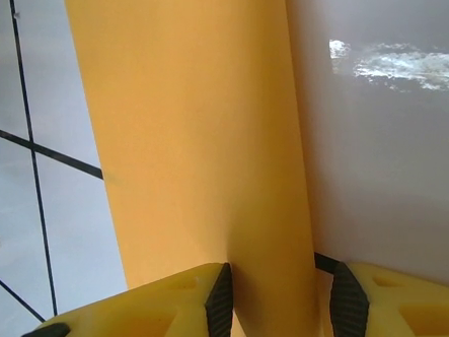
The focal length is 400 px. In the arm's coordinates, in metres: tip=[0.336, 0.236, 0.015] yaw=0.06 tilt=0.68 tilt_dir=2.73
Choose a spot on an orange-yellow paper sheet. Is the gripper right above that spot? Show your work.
Orange-yellow paper sheet: at (178, 22)
Spot straight below the gripper: (287, 282)
Gap right in the image ≈ -0.029 m
Gap up in the image ≈ 0.060 m
Image right, in the arm's axes = (cos(yaw), sin(yaw)) = (cos(0.06), sin(0.06)) = (0.998, 0.060)
Image up, in the arm's axes = (-sin(yaw), cos(yaw)) = (-0.060, 0.998)
Move = gap right * image right + gap up * image up = -0.029 * (0.998, 0.060) + 0.060 * (-0.060, 0.998) = (-0.033, 0.058) m
New position = tip + move = (0.336, 0.236) + (-0.033, 0.058) = (0.303, 0.294) m
Distance to move = sqrt((-0.033)^2 + 0.058^2) = 0.067 m
Lined up (within 0.02 m)? 0.067 >= 0.02, so no
